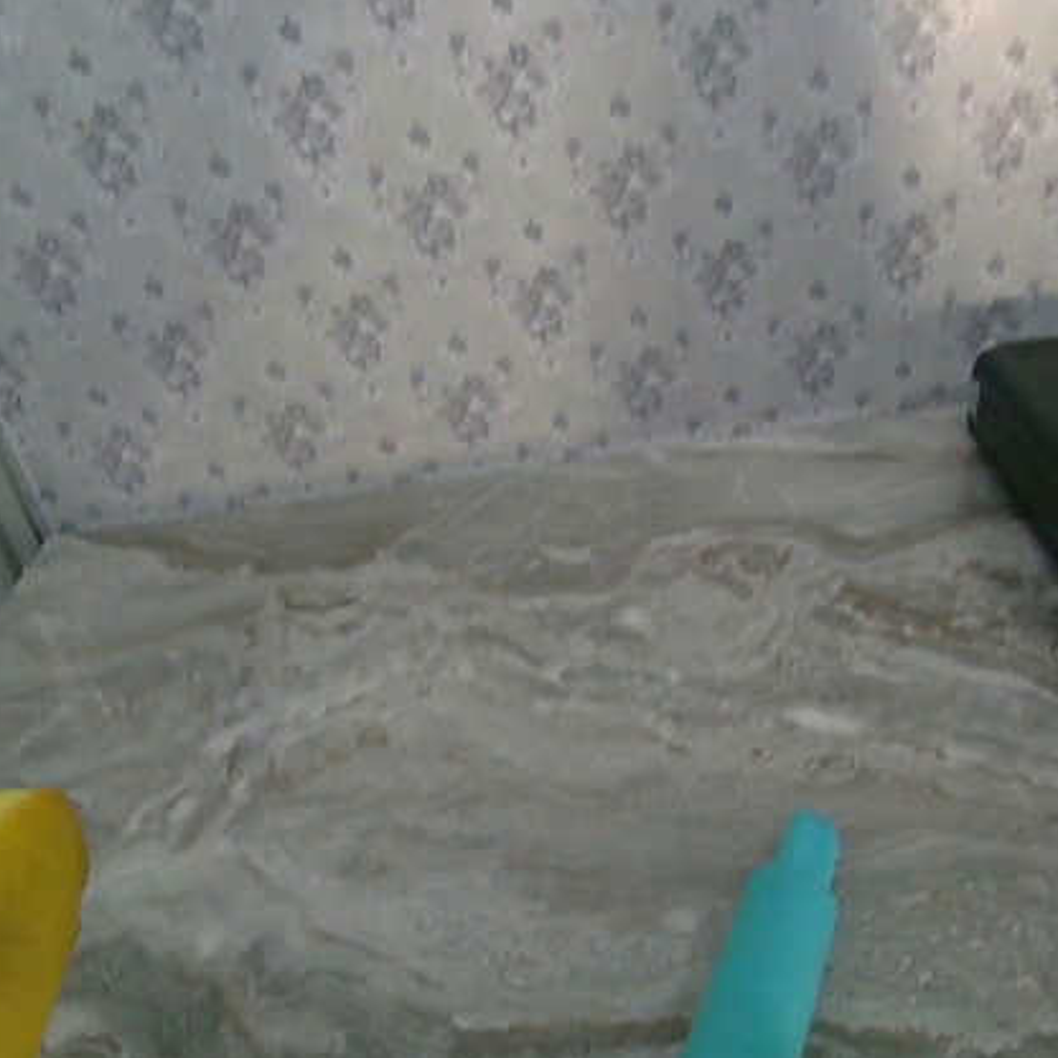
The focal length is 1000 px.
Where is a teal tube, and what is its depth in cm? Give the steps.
Pixel: (756, 1016)
Edge pixels: (729, 936), (825, 963)
Size in pixels = √((825 - 729)² + (963 - 936)²) = 100 px
Actual size ≈ 3.1 cm
Distance = focal length × actual size / size in pixels = 1000 × 3.1 / 100 = 31.0 cm
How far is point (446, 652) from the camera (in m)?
0.502
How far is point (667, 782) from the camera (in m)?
0.413
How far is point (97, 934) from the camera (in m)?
0.382
